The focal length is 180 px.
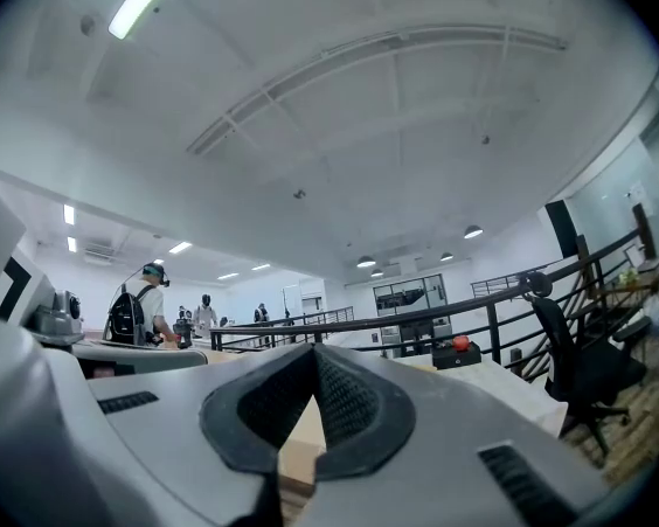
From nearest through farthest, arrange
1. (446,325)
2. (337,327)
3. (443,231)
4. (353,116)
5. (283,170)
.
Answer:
(337,327), (353,116), (283,170), (443,231), (446,325)

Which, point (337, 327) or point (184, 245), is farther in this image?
point (184, 245)

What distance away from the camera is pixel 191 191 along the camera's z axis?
6.292ft

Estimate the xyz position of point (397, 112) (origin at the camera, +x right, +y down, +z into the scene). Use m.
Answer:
(1.076, -2.256, 2.085)

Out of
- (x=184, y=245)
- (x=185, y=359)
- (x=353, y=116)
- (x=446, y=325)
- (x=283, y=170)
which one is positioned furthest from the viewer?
(x=446, y=325)

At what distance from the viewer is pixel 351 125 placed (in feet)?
7.477

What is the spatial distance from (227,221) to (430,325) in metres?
8.649

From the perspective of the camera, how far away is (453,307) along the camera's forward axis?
1156mm

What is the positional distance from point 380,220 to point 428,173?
1.840 meters

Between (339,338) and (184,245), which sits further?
(339,338)

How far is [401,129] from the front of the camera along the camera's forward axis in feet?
7.732

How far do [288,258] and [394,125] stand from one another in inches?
129.90

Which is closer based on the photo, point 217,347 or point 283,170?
point 217,347

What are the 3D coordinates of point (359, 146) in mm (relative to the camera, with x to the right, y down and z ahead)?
(535, -1983, 2656)

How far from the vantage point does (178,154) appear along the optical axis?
5.493ft

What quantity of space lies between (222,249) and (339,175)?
2533 millimetres

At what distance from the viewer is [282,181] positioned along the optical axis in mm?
3167

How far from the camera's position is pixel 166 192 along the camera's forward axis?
5.252 ft

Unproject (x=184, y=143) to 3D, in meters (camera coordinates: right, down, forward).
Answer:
(-1.966, -1.651, 1.649)

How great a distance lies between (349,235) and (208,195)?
4.060 metres

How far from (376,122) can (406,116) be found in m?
0.480

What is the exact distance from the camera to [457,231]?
5.686 meters

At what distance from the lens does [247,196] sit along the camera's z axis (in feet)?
9.305
